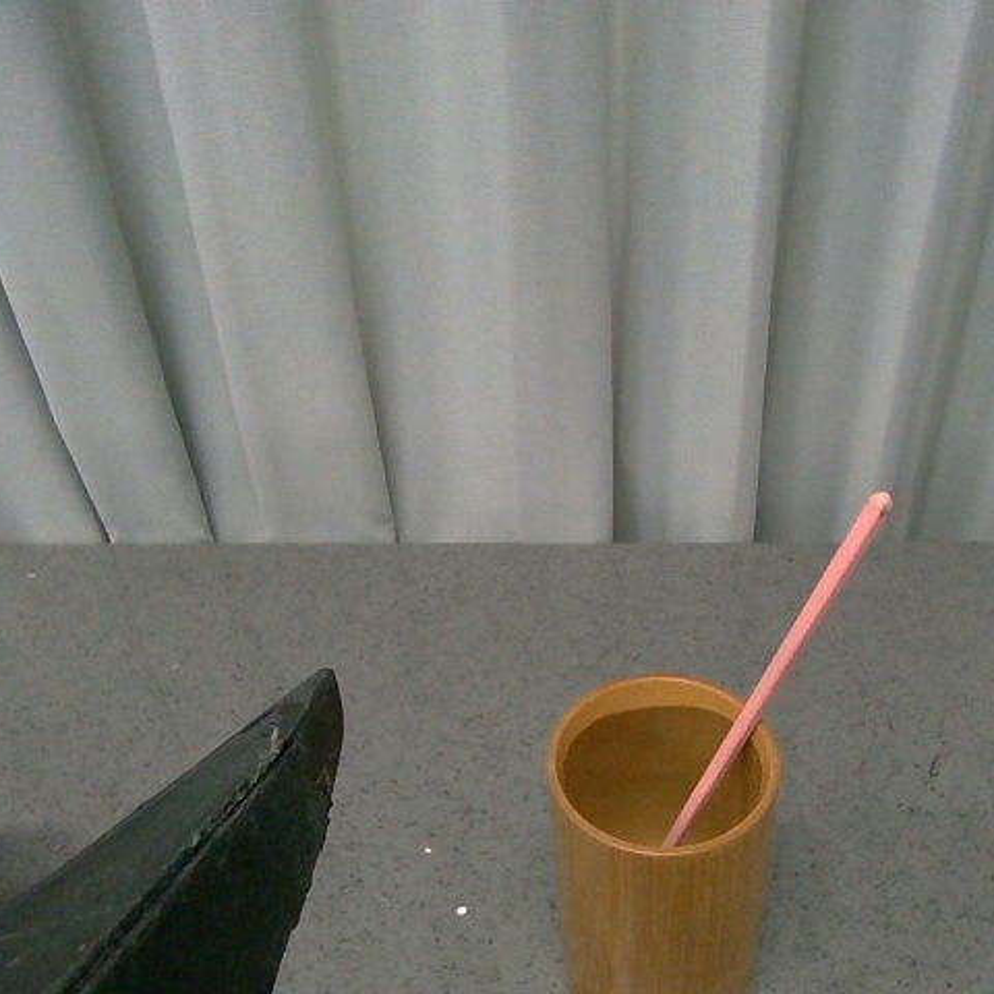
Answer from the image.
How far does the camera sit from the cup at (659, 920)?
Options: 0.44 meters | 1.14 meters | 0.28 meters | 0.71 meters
0.28 meters
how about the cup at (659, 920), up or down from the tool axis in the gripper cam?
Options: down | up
down
